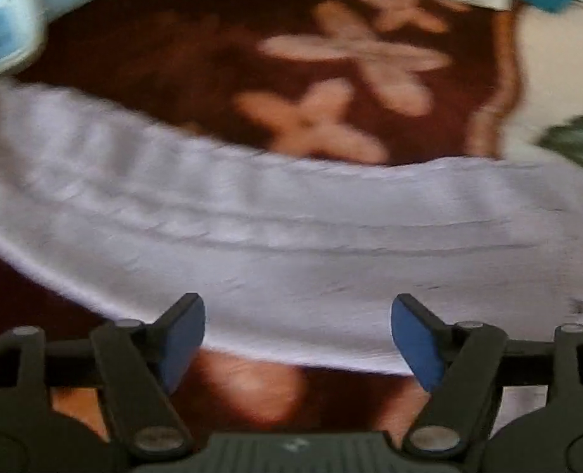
Q: Next: depth of the spot at pixel <343, 70> minus depth of the spot at pixel <395, 208>. Use centimeters. No need to be exact.
A: 7 cm
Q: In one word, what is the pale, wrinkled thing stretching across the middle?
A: Fabric
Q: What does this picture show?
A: It shows a gripper in front of a pale lilac-grey piece of fabric lying on a brown cloth with a floral pattern.
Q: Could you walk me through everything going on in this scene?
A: A long strip of pale lilac-grey fabric lies across a dark brown cloth patterned with orange-tan flowers. Two dark gripper fingers with bluish-grey pads reach in from the bottom edge. Parts of a light blue item and a pale area with some green show at the edges, and the image is rather blurry.
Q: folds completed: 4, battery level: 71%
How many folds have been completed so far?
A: 4 folds have been completed so far.
